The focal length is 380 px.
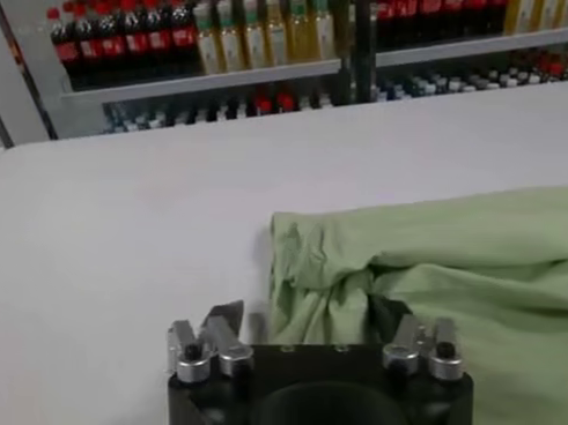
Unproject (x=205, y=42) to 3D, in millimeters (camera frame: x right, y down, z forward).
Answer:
(-241, -523, 1168)

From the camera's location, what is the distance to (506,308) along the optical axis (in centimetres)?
25.5

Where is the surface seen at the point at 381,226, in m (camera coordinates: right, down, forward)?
(0.077, 0.011, 0.300)

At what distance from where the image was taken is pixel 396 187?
1.195ft

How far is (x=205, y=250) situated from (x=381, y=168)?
20.3 centimetres

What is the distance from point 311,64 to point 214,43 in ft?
1.006

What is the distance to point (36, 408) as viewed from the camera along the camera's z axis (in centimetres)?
21.3

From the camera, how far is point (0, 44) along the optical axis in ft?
5.514

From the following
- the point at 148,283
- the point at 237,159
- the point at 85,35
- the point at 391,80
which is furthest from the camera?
the point at 391,80

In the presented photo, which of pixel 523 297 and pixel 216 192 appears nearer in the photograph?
pixel 523 297

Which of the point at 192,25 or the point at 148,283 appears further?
the point at 192,25

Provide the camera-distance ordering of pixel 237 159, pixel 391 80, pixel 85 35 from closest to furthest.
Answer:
1. pixel 237 159
2. pixel 85 35
3. pixel 391 80

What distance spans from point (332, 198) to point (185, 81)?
983 millimetres

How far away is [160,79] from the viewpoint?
3.961ft

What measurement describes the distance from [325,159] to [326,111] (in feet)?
0.509

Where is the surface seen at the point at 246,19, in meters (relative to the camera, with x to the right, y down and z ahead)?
(-0.113, -0.590, 1.160)

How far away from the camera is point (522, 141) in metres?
0.420

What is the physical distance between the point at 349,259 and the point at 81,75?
49.40 inches

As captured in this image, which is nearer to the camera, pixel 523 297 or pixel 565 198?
pixel 523 297

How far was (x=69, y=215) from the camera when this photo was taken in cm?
38.9

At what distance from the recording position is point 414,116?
512 mm

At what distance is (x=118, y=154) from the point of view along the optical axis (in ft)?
1.662

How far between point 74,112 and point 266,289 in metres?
1.273
